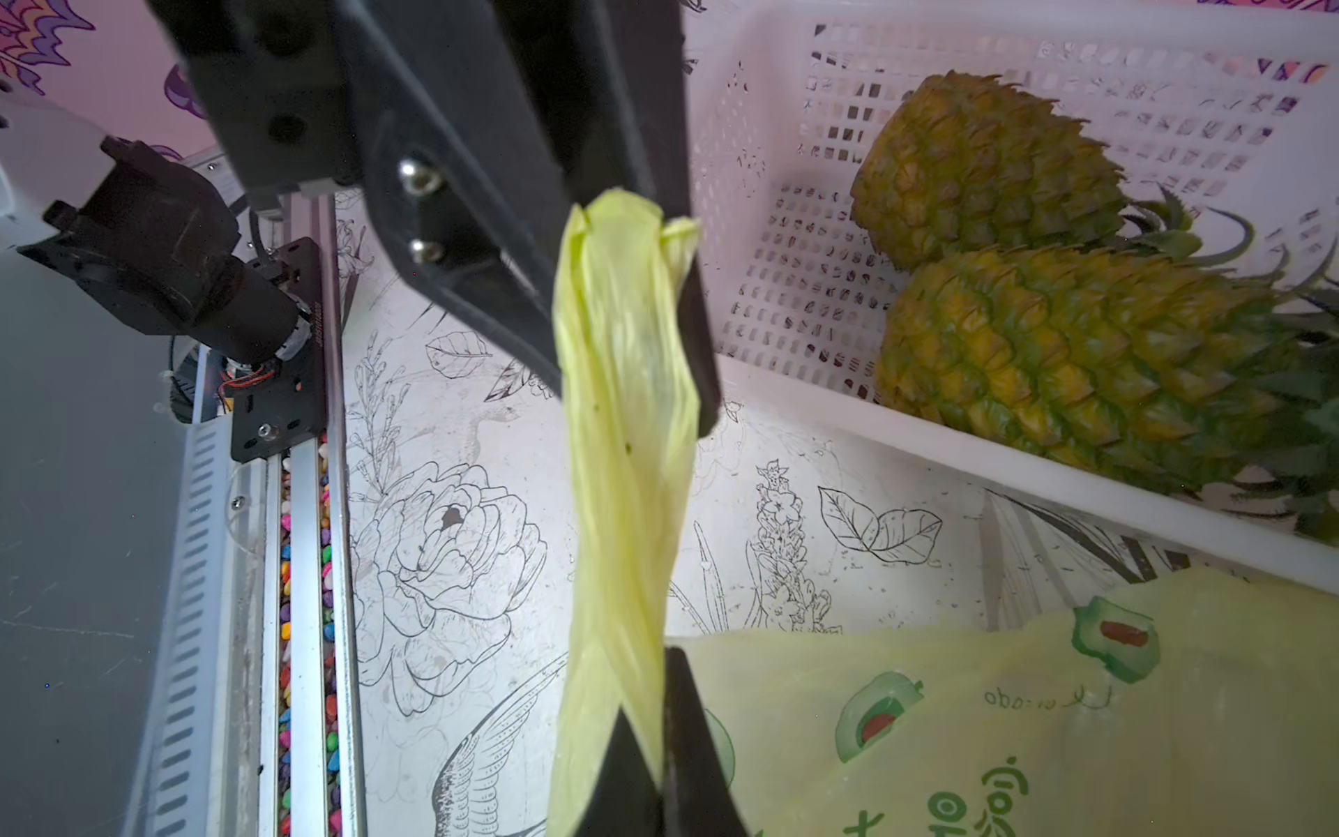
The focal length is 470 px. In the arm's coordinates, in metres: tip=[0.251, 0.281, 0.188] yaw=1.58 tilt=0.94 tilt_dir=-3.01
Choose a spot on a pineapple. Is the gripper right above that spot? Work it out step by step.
Pineapple: at (1086, 364)
Spot straight below the gripper: (711, 671)
Gap right in the image: about 0.148 m
Gap up in the image: about 0.098 m
Image right, in the arm's axes = (cos(yaw), sin(yaw)) = (cos(1.58), sin(1.58)) = (-0.009, 1.000)
Image up, in the arm's axes = (-sin(yaw), cos(yaw)) = (-1.000, -0.009)
Move = gap right * image right + gap up * image up = 0.148 * (-0.009, 1.000) + 0.098 * (-1.000, -0.009) = (-0.099, 0.147) m
New position = tip + move = (0.251, 0.281) + (-0.099, 0.147) = (0.152, 0.428) m
Distance to move = sqrt((-0.099)^2 + 0.147^2) = 0.177 m
Lined up (within 0.02 m)? 0.177 >= 0.02, so no
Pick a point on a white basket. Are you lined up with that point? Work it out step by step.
White basket: at (796, 252)
Spot straight below the gripper: (711, 671)
Gap right in the image: about 0.072 m
Gap up in the image: about 0.256 m
Image right, in the arm's axes = (cos(yaw), sin(yaw)) = (cos(1.58), sin(1.58)) = (-0.009, 1.000)
Image up, in the arm's axes = (-sin(yaw), cos(yaw)) = (-1.000, -0.009)
Move = gap right * image right + gap up * image up = 0.072 * (-0.009, 1.000) + 0.256 * (-1.000, -0.009) = (-0.257, 0.070) m
New position = tip + move = (0.251, 0.281) + (-0.257, 0.070) = (-0.006, 0.351) m
Distance to move = sqrt((-0.257)^2 + 0.070^2) = 0.266 m
Lined up (within 0.02 m)? 0.266 >= 0.02, so no
